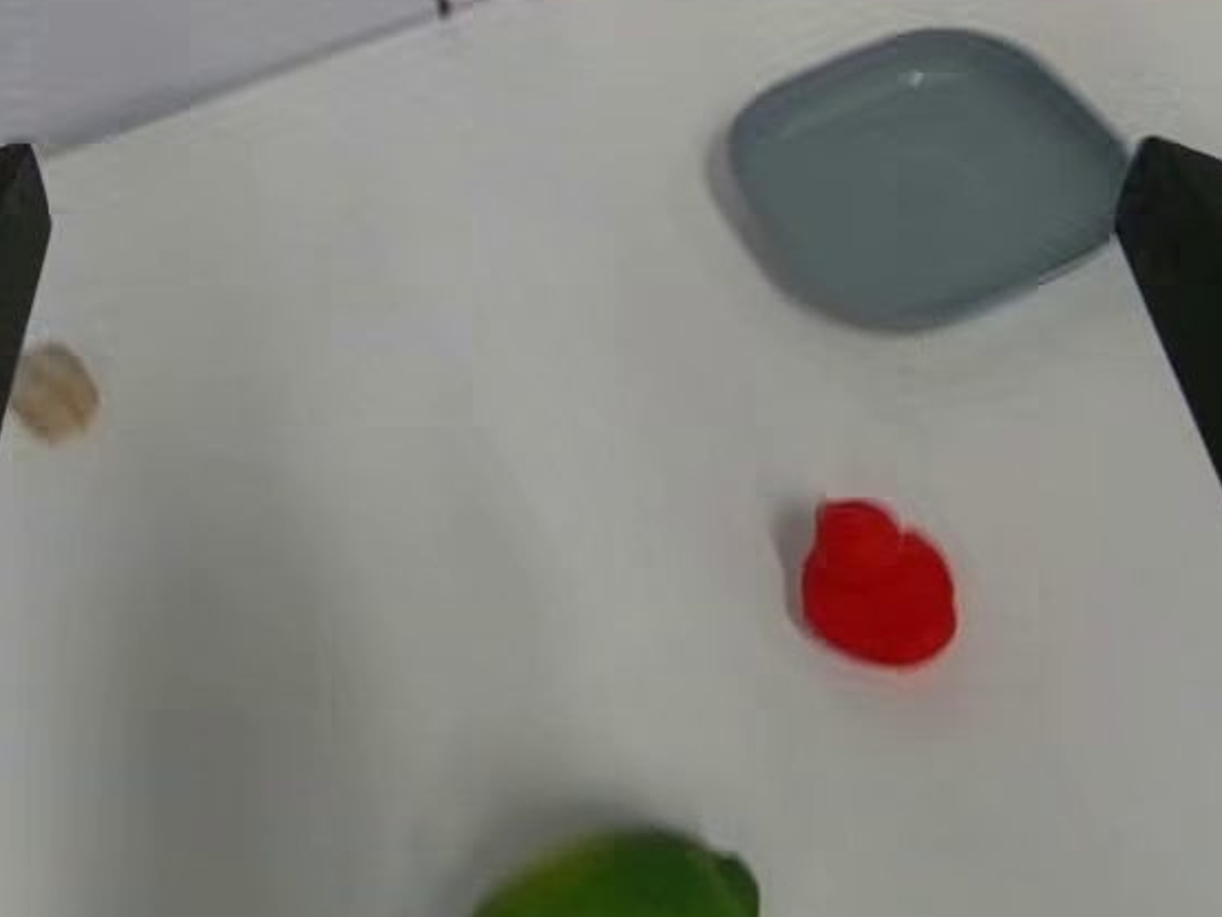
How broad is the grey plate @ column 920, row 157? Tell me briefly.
Somewhere near 13.4 cm.
